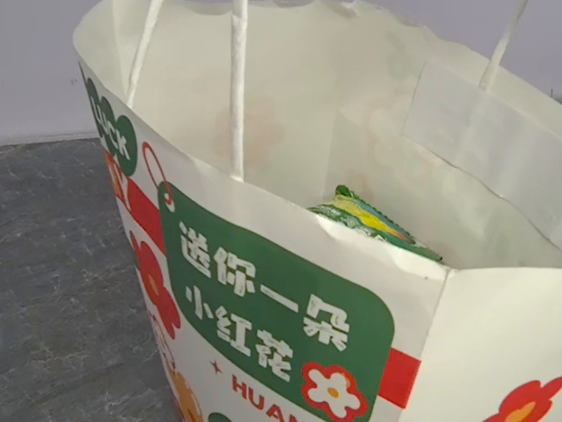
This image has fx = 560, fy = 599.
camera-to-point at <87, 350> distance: 45.2 centimeters
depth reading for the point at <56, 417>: 40.8 centimeters
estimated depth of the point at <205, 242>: 18.8 centimeters
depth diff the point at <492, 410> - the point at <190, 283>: -2.7 centimeters
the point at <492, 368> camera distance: 16.6 centimeters
